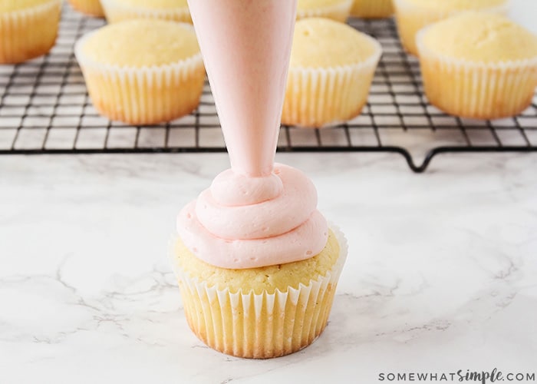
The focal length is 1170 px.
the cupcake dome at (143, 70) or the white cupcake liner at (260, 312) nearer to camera white cupcake liner
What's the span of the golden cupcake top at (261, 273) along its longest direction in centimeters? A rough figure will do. 6
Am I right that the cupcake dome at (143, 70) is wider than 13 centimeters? Nope
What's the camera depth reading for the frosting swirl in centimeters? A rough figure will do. 44
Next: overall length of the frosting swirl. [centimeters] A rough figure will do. 5
